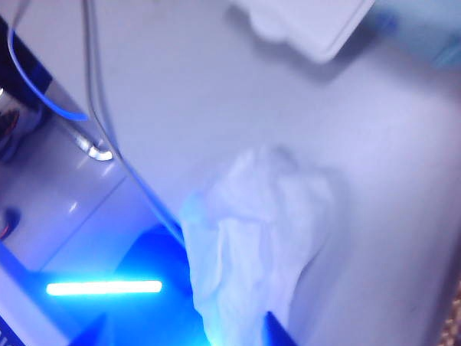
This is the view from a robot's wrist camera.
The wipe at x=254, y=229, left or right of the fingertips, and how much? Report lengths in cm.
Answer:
Right 2.6cm
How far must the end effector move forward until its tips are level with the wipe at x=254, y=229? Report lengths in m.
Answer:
0.086m
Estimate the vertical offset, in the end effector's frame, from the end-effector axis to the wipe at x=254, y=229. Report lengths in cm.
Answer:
Down 3.8cm
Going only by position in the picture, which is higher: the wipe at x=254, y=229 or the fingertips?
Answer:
The wipe at x=254, y=229
